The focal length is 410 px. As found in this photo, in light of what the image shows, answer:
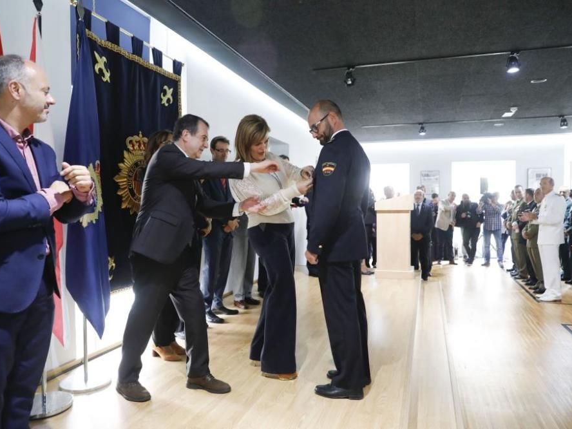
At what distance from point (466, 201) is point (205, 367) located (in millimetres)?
8451

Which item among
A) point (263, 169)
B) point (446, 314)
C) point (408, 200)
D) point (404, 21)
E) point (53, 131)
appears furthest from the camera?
point (408, 200)

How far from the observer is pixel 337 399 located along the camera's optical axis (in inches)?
94.7

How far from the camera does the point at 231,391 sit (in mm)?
2519

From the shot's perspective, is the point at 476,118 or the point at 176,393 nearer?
the point at 176,393

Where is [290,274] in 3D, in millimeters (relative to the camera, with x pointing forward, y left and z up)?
(2670, -28, -390)

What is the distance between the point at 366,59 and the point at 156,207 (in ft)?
12.6

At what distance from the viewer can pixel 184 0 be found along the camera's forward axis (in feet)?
11.9

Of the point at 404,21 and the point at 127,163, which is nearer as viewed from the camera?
the point at 127,163

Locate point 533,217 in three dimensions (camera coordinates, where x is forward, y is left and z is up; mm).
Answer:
(6216, -3762, -44)

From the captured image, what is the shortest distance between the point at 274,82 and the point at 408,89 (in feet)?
7.05

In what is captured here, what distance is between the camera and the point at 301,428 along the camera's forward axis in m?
2.10

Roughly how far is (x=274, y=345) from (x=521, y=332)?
3.13 meters

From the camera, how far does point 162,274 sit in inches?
92.8

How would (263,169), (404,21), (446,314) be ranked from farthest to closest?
(446,314) → (404,21) → (263,169)

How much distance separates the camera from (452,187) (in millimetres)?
11878

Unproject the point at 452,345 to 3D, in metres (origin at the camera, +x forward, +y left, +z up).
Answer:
(4.02, -1.63, -1.29)

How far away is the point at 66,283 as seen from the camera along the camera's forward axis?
248 cm

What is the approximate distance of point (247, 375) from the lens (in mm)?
2760

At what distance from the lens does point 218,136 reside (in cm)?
434

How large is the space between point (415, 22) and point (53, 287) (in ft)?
13.0

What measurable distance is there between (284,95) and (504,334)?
191 inches
